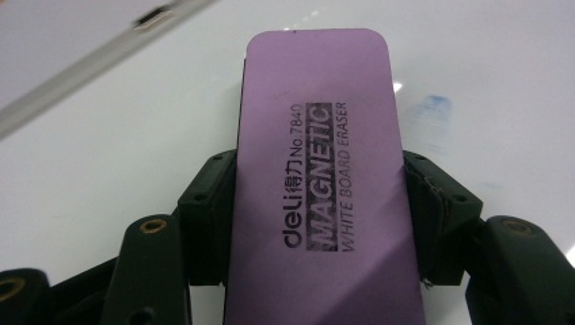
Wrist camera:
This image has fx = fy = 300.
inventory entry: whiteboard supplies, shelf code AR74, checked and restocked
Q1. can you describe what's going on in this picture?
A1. a black gripper has its jaws on either side of a board eraser, seen up close. behind it is a pale, glossy surface with a faint smudge on the right and a light-coloured strip running across the upper left corner.

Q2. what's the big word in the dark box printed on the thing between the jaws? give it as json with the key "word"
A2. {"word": "MAGNETIC"}

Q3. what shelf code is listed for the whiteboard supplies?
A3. AR74

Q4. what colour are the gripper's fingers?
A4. black

Q5. Which is nearer to us in this shot, the surface at (52, 161) or the surface at (213, 295)?
A5. The surface at (213, 295) is nearer the lens.

Q6. camera to the purple eraser @ (319, 176) distance pls
A6. Its depth is about 0.080 m.

Q7. Depth reading at the surface at (200, 257)?
A7. Roughly 0.070 m from the viewpoint.

